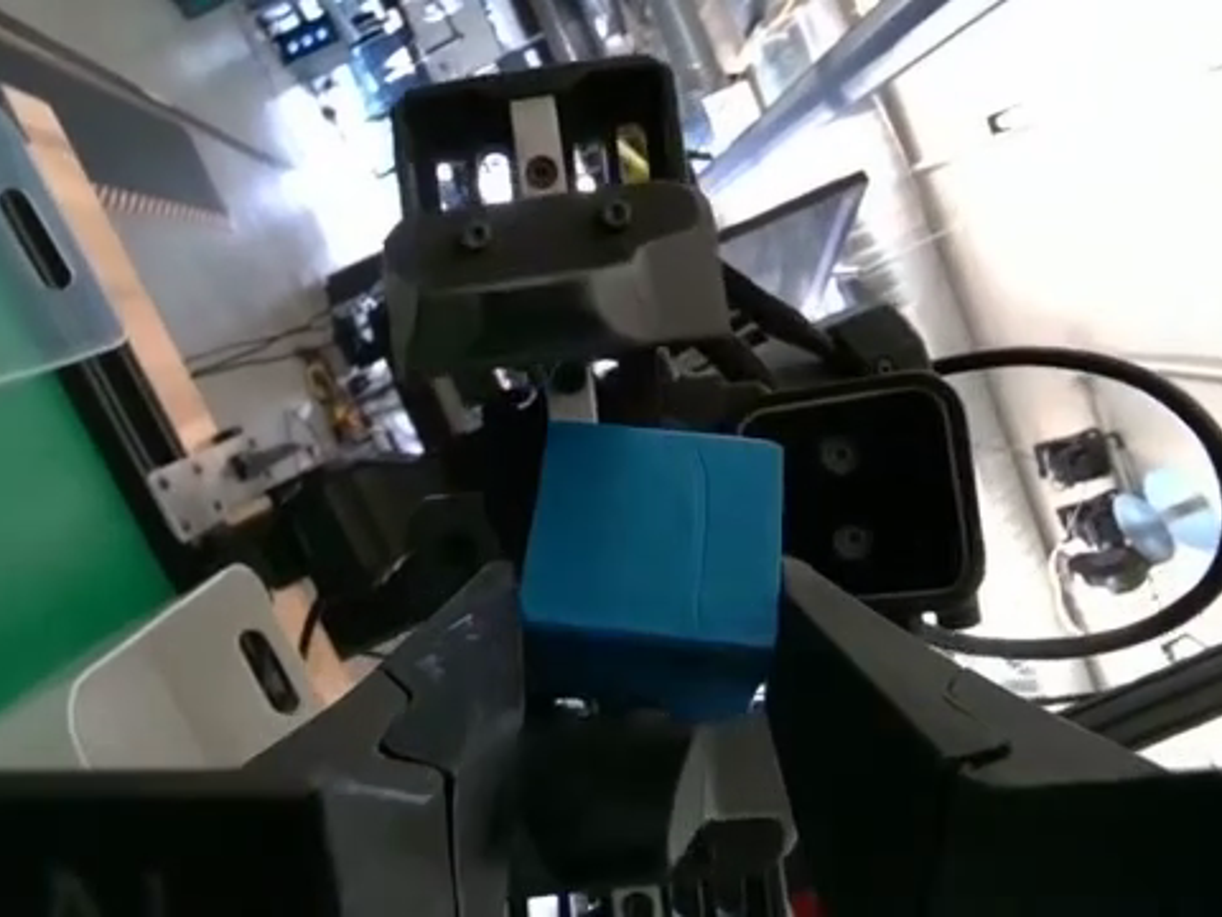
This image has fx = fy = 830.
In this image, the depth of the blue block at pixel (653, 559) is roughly 0.098m.
